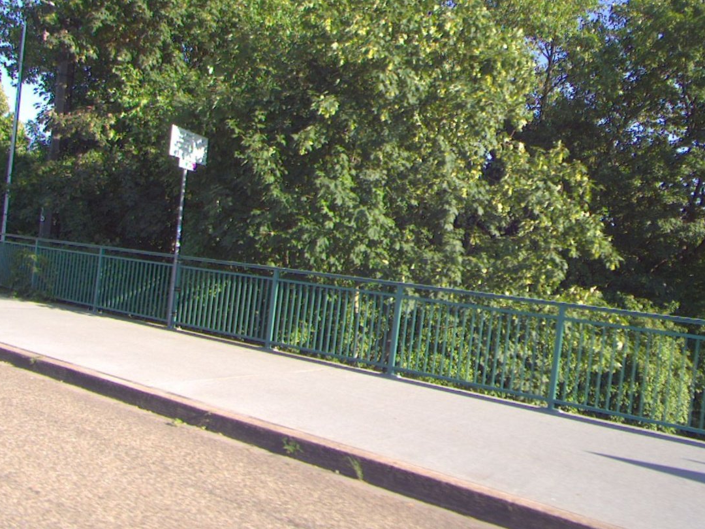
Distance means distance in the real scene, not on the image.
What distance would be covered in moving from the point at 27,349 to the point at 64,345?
0.64 m

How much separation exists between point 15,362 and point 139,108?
9.50m

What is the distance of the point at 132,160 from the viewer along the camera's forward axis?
16584 mm

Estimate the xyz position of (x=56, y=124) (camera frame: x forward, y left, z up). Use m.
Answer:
(16.40, 7.11, 3.24)

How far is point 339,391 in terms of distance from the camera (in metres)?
7.69

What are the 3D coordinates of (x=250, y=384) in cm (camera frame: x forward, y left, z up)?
(765, 118, -136)

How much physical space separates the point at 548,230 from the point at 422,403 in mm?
5617

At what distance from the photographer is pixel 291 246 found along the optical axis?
35.7 feet

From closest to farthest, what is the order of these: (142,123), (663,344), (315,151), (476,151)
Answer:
(476,151)
(315,151)
(142,123)
(663,344)

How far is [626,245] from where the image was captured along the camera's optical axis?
81.0ft

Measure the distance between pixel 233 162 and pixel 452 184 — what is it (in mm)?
4855

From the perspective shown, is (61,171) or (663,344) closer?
(61,171)

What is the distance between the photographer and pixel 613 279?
23.9 m

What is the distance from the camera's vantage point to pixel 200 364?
28.3 ft

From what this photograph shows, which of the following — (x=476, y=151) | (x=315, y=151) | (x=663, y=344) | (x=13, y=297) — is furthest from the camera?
(x=663, y=344)

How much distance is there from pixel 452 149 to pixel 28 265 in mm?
10177

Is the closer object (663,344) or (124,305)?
(124,305)

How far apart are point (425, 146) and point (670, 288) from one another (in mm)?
13183

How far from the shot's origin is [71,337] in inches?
388

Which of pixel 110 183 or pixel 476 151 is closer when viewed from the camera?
pixel 476 151

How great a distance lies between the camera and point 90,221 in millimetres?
16236

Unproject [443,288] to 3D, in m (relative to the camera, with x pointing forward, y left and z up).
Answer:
(10.22, -1.47, -0.37)

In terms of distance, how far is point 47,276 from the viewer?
14.8m
